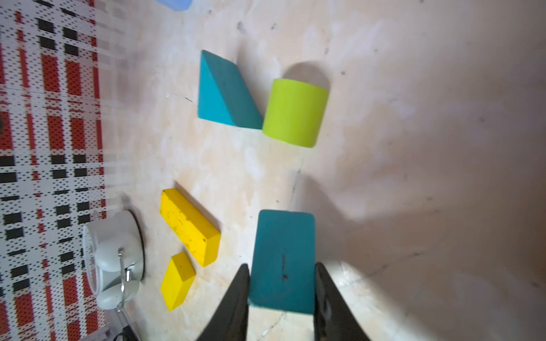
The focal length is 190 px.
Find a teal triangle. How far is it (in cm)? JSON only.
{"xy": [226, 105], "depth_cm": 11.0}
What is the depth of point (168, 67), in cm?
21.2
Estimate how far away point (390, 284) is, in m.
0.091
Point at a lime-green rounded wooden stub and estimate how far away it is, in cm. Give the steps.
Position in the image: (296, 105)
Opposite edges: (267, 105), (322, 119)
Size in the image = √((322 − 267)² + (119 − 105)²) = 57 px
True size ≈ 3.1 cm
Distance = focal length × true size / size in the image = 190 × 3.1 / 57 = 10.3 cm
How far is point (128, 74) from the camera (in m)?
0.288
